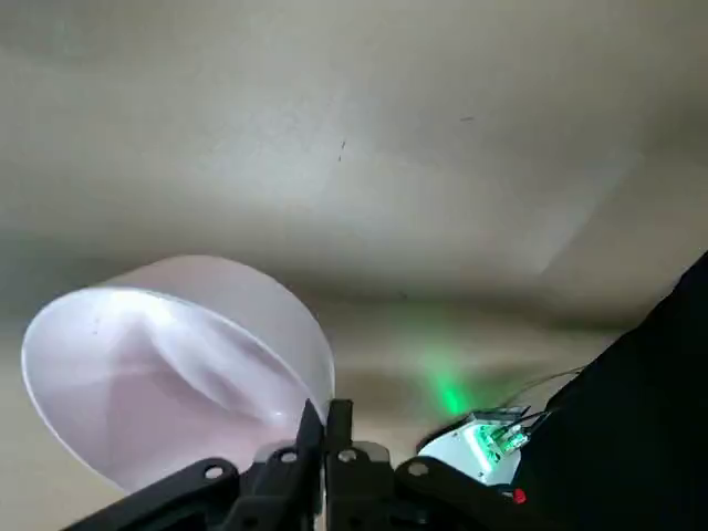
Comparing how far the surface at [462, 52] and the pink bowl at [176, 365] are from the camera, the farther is the surface at [462, 52].
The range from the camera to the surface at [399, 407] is 665 mm.
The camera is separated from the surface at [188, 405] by 203 mm.
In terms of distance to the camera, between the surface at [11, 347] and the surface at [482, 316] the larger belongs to the surface at [482, 316].
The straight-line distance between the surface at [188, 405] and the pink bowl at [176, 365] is 20 mm.
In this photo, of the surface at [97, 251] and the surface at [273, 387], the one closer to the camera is the surface at [273, 387].
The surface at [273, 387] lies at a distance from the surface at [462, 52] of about 263 mm.
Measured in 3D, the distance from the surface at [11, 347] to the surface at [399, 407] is 495 mm.
